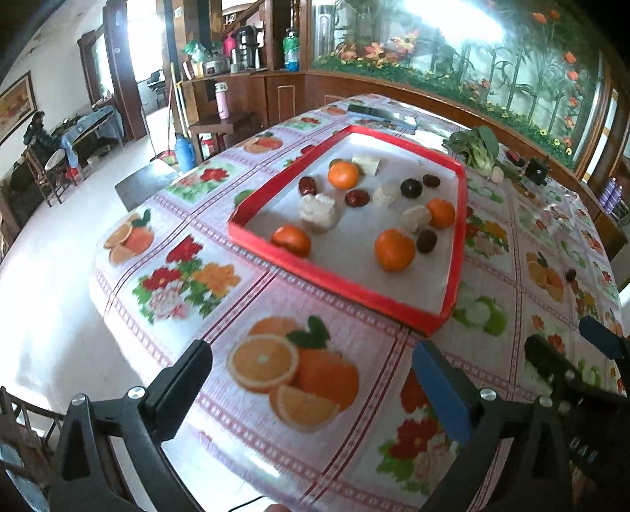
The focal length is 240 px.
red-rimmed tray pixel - <347, 282>
